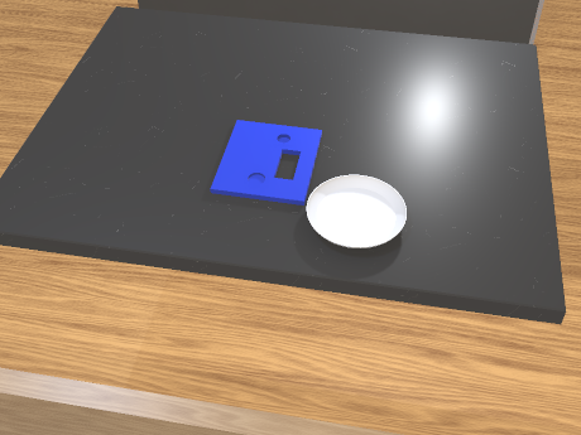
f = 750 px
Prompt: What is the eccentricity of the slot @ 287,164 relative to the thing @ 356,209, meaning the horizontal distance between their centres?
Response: 13 centimeters

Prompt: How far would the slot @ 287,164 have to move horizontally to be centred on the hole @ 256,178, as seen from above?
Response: 5 centimeters

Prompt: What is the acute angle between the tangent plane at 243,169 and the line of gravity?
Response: 89°

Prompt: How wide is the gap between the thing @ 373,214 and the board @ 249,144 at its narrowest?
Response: 1 centimeter

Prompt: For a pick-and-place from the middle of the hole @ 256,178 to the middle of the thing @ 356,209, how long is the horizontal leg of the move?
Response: 15 centimeters

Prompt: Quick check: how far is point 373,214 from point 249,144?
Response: 22 centimeters

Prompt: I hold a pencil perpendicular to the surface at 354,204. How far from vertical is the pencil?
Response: 0°

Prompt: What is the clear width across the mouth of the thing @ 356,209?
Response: 13 centimeters

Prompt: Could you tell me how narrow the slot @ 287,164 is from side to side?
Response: 3 centimeters

